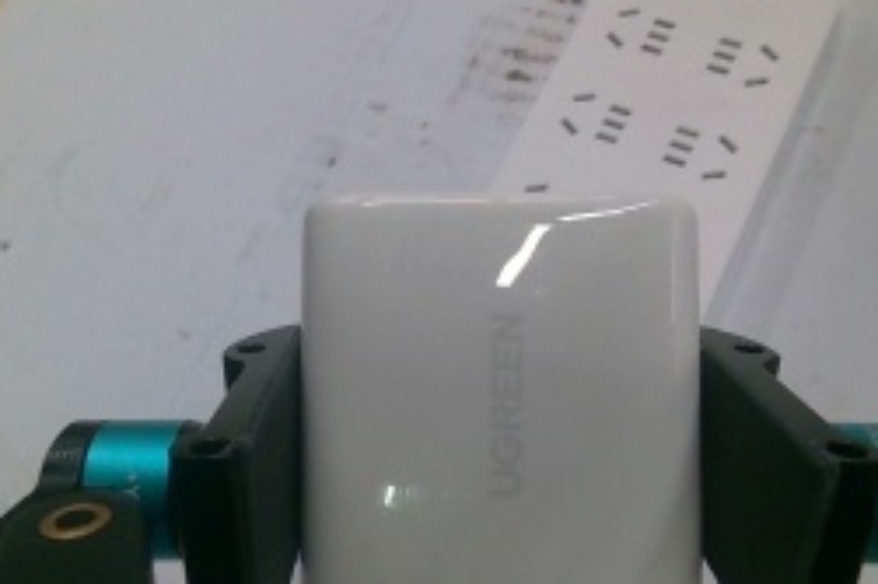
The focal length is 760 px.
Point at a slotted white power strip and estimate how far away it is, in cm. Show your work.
Location: (662, 117)
Edges: (577, 30), (787, 135)
Apparent size = sqrt((787 - 577)^2 + (135 - 30)^2) = 235 px
Real size: about 8.7 cm
Distance from the camera = focal length * real size / apparent size = 760 * 8.7 / 235 = 28.1 cm
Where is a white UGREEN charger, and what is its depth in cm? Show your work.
Location: (501, 470)
Edges: (306, 410), (694, 410)
Apparent size = 694 - 306 = 388 px
Real size: about 4.9 cm
Distance from the camera = focal length * real size / apparent size = 760 * 4.9 / 388 = 9.6 cm
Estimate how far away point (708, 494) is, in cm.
9.5
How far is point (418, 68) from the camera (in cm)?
32.9
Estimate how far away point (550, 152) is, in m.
0.272
